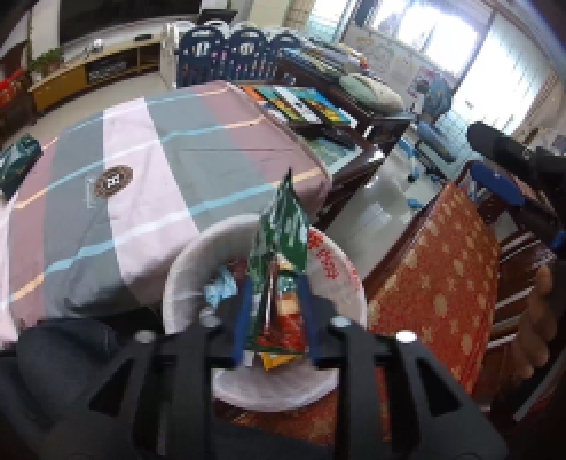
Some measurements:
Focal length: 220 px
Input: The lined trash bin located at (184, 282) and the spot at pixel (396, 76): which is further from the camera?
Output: spot at pixel (396, 76)
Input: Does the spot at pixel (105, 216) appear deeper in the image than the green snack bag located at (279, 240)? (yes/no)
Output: yes
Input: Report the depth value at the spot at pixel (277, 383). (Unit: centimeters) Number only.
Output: 27.5
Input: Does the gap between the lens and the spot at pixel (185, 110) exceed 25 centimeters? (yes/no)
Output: yes
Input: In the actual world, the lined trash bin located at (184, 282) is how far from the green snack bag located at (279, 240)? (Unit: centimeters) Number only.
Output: 19.3
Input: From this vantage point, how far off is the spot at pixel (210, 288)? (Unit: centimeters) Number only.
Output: 32.6
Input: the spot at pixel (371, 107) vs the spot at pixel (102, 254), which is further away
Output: spot at pixel (371, 107)
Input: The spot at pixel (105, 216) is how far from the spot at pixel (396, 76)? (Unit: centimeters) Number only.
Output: 379.2
